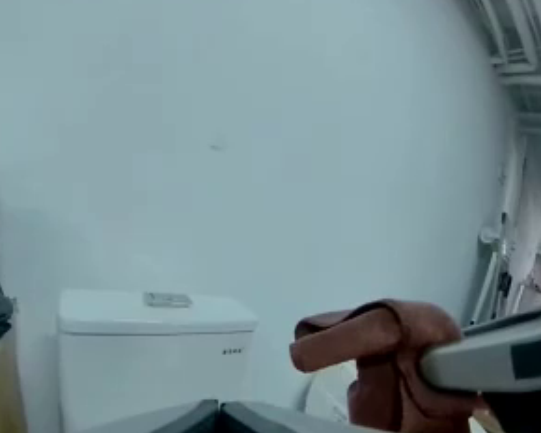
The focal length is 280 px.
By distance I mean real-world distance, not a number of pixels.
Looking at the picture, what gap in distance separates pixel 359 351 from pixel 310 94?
0.783m

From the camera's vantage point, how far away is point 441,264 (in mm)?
1554

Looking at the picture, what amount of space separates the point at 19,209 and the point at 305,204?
0.708 m

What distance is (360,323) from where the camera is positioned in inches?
6.52

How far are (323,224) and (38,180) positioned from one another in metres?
0.763

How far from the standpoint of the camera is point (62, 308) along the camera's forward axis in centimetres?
33.0

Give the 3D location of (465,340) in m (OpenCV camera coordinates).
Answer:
(0.122, 0.070, 0.149)

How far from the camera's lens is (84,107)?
473 millimetres

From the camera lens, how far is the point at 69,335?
31.2 centimetres

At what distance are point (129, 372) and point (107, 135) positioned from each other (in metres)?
0.452

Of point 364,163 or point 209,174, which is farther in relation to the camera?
point 364,163

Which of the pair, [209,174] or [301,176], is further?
[301,176]

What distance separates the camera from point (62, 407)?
31.2cm

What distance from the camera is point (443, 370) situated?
0.465 ft

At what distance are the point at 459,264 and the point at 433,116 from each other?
1048mm

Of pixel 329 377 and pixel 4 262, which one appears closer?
pixel 4 262

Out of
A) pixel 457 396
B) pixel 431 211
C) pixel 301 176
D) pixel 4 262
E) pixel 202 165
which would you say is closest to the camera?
pixel 457 396

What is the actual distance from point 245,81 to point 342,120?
1.174 ft

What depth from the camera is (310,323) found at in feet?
0.740

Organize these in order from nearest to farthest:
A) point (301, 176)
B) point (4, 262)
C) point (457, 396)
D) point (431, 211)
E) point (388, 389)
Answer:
1. point (457, 396)
2. point (388, 389)
3. point (4, 262)
4. point (301, 176)
5. point (431, 211)

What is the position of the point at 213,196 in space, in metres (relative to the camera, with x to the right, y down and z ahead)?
(-0.132, -0.048, 0.658)

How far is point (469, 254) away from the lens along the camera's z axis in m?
1.884

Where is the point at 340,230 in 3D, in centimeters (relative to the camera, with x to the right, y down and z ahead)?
(23.3, 4.3, 94.4)
